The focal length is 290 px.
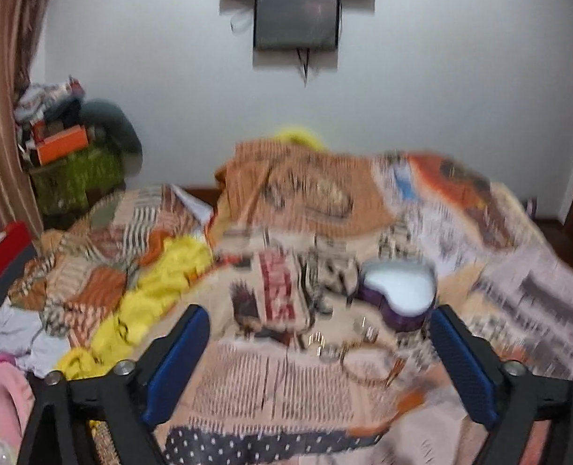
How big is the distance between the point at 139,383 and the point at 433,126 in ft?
5.364

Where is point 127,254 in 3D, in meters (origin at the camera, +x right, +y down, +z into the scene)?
(-0.496, 0.068, 0.795)

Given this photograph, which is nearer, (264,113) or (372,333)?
(372,333)

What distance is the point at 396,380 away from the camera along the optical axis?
9.48 inches

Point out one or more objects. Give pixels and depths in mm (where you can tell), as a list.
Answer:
- purple heart-shaped jewelry box (398, 295): 314 mm
- patterned bedspread (319, 415): 213 mm
- yellow cloth (154, 293): 414 mm
- red box (2, 255)

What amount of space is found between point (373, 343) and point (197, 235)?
526 mm

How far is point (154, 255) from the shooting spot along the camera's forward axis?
780 millimetres

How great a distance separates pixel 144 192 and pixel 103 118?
25.18 inches

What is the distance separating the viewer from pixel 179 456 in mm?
173

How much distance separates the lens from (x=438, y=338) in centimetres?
10.0

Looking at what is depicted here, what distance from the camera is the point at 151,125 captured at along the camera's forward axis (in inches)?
56.05

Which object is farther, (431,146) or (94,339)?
(431,146)

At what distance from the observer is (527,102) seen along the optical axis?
1.157 m

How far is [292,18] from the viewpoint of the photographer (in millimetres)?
1062

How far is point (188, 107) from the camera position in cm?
137.2

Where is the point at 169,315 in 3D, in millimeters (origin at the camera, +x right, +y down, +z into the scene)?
(-150, 105, 335)

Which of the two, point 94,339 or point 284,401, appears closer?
point 284,401

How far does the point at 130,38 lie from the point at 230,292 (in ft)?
5.364
